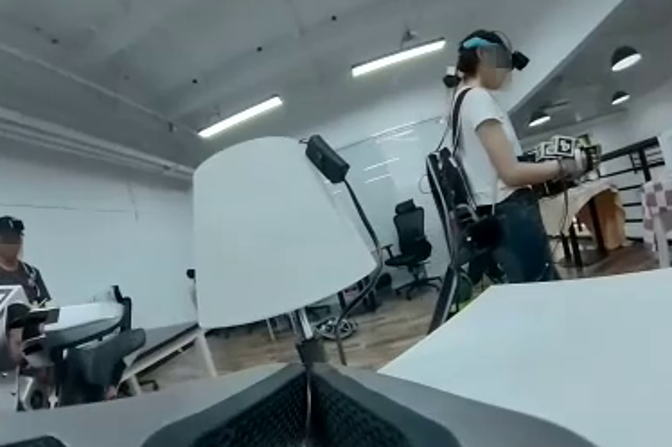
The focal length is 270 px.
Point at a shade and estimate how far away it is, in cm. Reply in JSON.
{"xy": [275, 248], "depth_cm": 24.0}
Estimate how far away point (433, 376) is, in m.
0.39
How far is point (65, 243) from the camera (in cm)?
263.4
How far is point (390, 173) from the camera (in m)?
4.14
